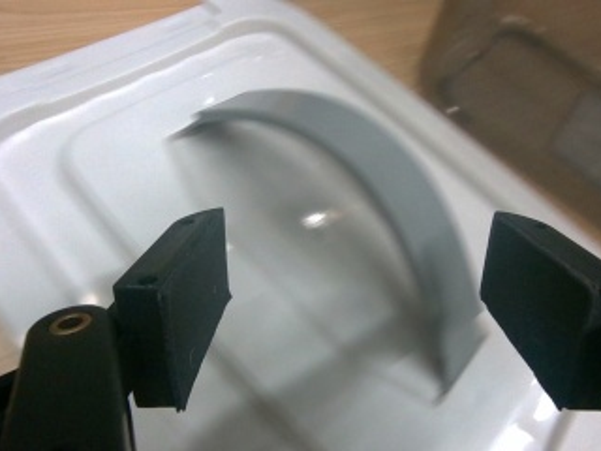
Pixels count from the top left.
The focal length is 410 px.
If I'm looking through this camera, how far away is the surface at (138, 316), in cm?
6.8 cm

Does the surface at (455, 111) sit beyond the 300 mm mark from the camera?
no

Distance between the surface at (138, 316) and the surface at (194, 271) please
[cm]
1.6 cm

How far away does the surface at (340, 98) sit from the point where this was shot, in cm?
19.0 cm

